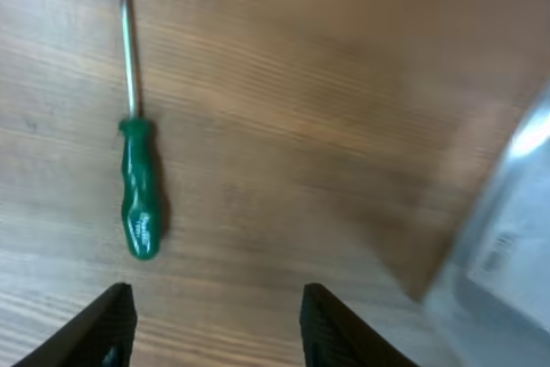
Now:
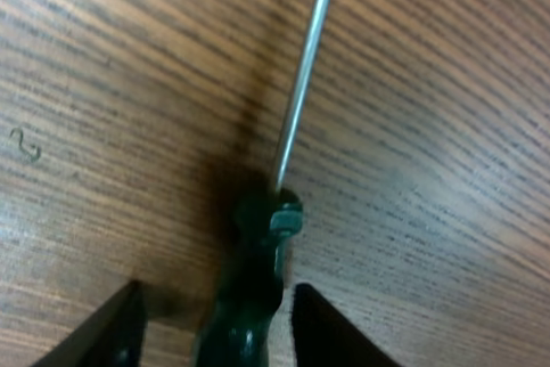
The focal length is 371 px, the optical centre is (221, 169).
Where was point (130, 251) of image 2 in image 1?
[83, 162]
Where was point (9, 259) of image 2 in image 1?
[30, 176]
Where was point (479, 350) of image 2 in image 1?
[305, 197]
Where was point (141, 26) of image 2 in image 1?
[63, 58]
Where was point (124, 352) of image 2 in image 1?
on the gripper
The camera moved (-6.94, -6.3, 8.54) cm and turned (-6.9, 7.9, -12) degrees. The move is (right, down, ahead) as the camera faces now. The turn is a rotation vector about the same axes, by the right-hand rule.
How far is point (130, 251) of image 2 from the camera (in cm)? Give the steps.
Match in image 1: (83, 162)
Lens distortion: small
Corrected for the turn = (83, 162) rotated by (6.9, -7.9, 12) degrees = (29, 79)
Shift in y = 79 - 251 = -172 px
Pixels from centre = 79 - 169 = -90 px
Depth = (focal length * move down - pixels from centre * move ahead) / shift = (371 * (-6.3) - (-90) * 8.54) / (-172) = (-2337.3 - (-768.6)) / (-172) = -1568.7 / (-172) = 9.1 cm
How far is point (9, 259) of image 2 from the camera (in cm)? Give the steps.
Match in image 1: (30, 176)
Lens distortion: small
Corrected for the turn = (30, 176) rotated by (6.9, -7.9, 12) degrees = (-35, 80)
Shift in y = 80 - 259 = -179 px
Pixels from centre = 80 - 169 = -89 px
Depth = (focal length * move down - pixels from centre * move ahead) / shift = (371 * (-6.3) - (-89) * 8.54) / (-179) = (-2337.3 - (-760.06)) / (-179) = -1577.24 / (-179) = 8.8 cm
